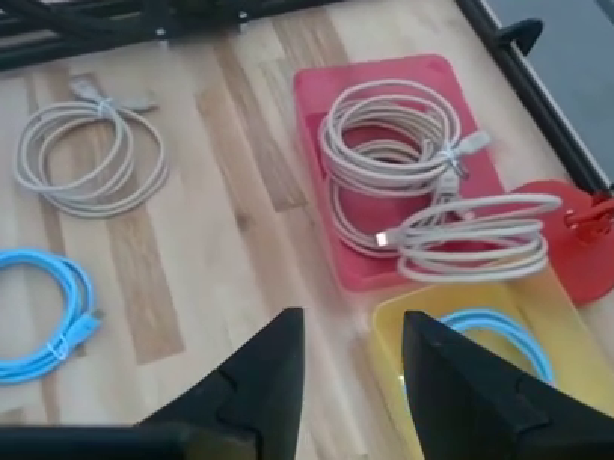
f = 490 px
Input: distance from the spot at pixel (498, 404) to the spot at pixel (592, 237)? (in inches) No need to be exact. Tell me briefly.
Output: Going straight from the spot at pixel (498, 404) to the spot at pixel (592, 237) covers 21 in.
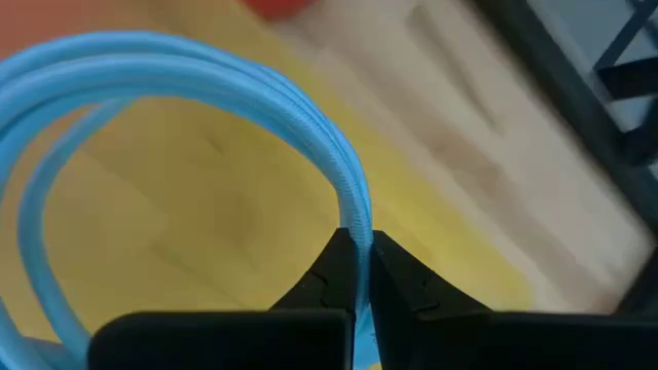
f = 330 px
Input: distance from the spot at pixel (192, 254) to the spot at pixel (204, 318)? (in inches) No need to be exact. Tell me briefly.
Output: Going straight from the spot at pixel (192, 254) to the spot at pixel (204, 318) covers 6 in.
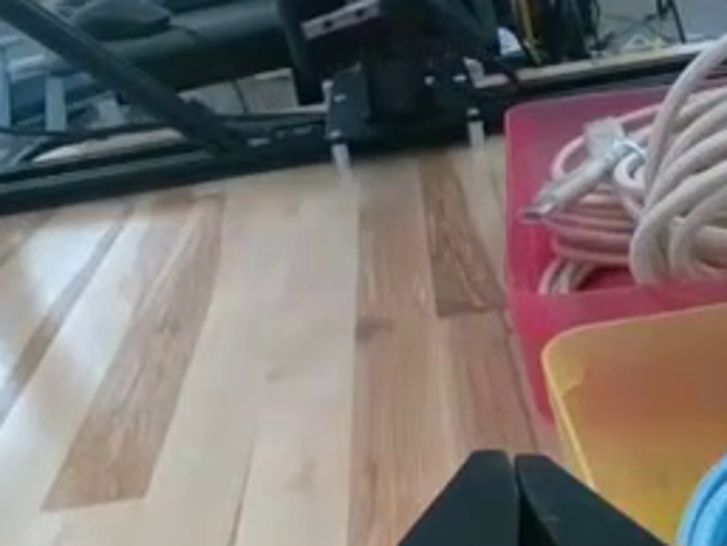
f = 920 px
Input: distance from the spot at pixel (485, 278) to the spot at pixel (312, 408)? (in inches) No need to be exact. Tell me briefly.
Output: Going straight from the spot at pixel (485, 278) to the spot at pixel (312, 408) covers 5 in.
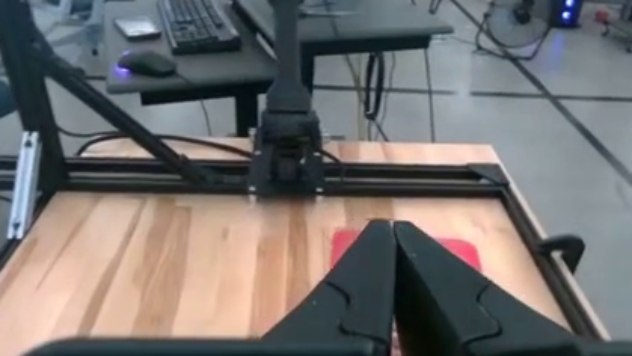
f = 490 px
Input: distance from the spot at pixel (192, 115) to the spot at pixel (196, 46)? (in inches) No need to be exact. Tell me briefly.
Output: Going straight from the spot at pixel (192, 115) to the spot at pixel (196, 46) covers 8 in.
